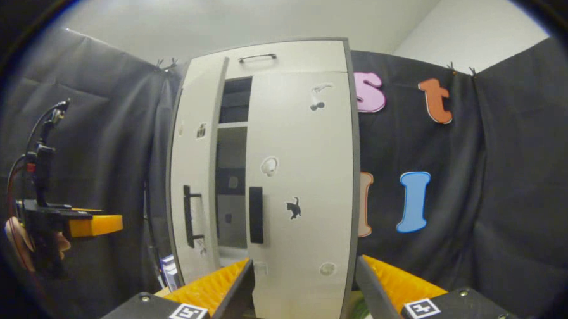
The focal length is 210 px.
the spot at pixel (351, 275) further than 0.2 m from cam yes
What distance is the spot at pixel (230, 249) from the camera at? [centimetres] 65.4 cm
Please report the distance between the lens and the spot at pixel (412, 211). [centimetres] 75.8 cm
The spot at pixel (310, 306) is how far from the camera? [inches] 15.4 in
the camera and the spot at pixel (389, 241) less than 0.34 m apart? no
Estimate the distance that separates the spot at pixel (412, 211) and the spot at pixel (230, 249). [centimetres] 79.8 cm
